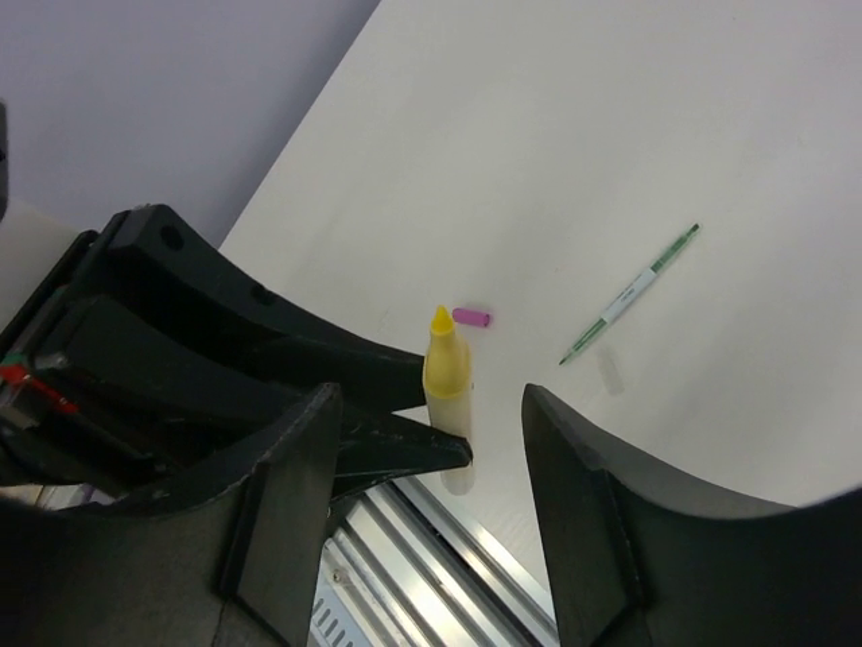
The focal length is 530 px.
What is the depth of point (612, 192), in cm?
41.1
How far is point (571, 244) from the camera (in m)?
0.417
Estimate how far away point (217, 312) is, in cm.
16.2
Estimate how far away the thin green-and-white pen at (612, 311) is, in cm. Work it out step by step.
Actual size ≈ 13.8 cm
Edges: (559, 364), (699, 225)
Apparent size = √((699 − 559)² + (364 − 225)²) = 197 px
Distance from the camera = focal length × actual size ÷ apparent size = 530 × 13.8 ÷ 197 = 37.1 cm
